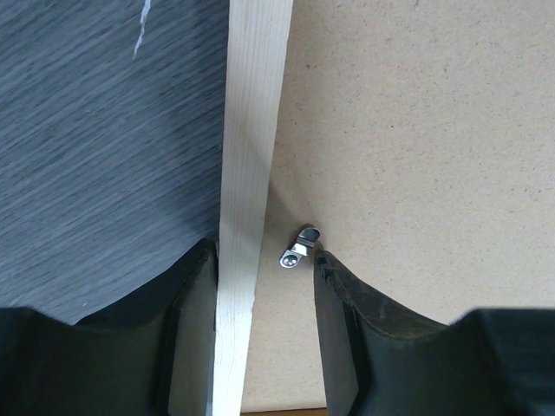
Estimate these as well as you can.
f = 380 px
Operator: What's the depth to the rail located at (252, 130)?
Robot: 12.1 cm or so.
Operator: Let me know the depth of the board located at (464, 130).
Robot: It's 12.9 cm away.
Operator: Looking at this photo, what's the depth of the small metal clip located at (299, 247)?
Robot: Roughly 15.4 cm from the viewpoint.
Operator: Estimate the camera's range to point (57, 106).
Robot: 11.5 cm from the camera.
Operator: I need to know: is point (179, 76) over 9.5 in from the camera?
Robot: No.
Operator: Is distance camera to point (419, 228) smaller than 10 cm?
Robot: No.
